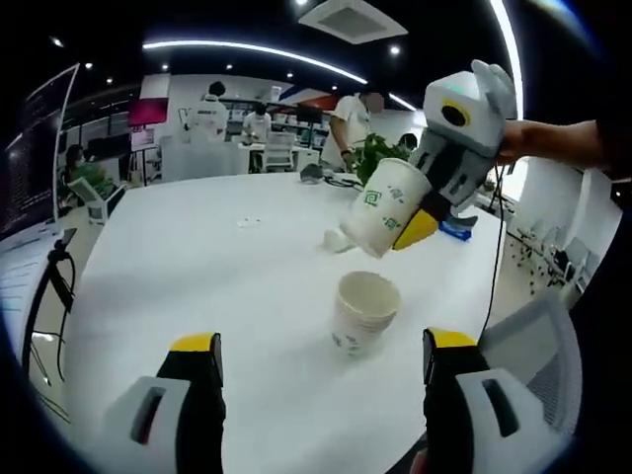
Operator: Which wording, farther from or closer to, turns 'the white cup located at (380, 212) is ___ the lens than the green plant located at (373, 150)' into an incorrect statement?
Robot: farther from
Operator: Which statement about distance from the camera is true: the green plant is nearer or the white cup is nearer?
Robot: the white cup is nearer
